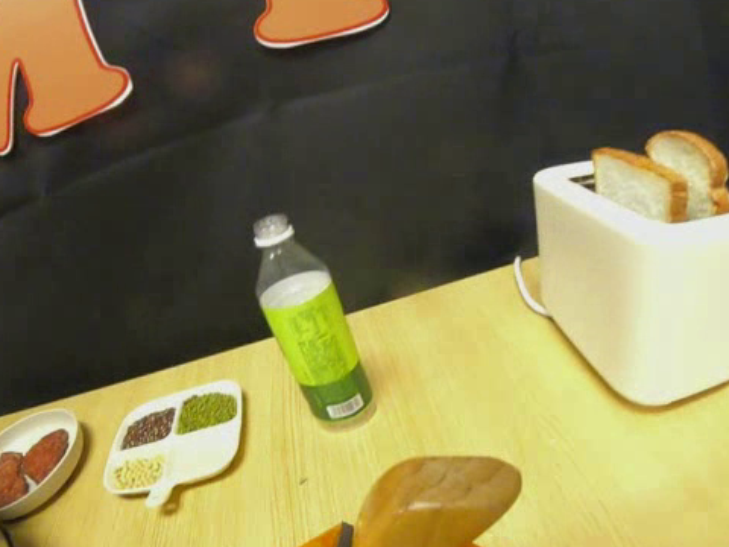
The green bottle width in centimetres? 6 centimeters
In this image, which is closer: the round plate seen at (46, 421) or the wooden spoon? the wooden spoon
